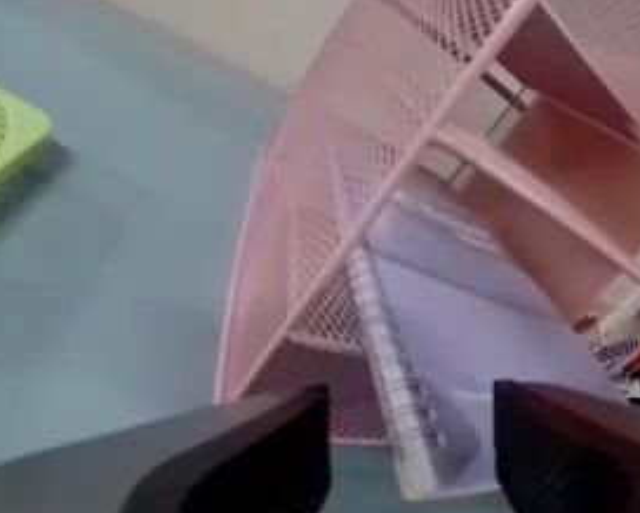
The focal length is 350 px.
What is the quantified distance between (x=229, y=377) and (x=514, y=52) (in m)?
0.32

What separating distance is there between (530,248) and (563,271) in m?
0.05

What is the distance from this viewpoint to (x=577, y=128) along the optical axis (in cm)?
28.0

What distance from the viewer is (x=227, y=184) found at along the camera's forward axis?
310 mm

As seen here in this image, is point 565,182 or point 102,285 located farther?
point 565,182

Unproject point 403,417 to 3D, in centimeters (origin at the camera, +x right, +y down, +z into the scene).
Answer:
(2.1, 4.4, 9.0)

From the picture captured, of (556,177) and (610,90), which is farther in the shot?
(556,177)

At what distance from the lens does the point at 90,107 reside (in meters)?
0.28

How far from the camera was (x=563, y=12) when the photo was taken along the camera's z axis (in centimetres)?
11.9

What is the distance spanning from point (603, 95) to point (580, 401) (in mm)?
234

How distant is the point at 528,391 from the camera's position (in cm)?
7.1

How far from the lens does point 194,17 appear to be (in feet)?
1.74

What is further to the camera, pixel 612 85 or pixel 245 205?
pixel 245 205

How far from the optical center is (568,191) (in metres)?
0.28

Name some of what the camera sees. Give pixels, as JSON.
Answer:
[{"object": "notebook", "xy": [420, 387]}]

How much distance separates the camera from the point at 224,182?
0.31 m

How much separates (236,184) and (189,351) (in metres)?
0.17

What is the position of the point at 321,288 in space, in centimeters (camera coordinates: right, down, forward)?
(0.0, 1.1, 11.8)
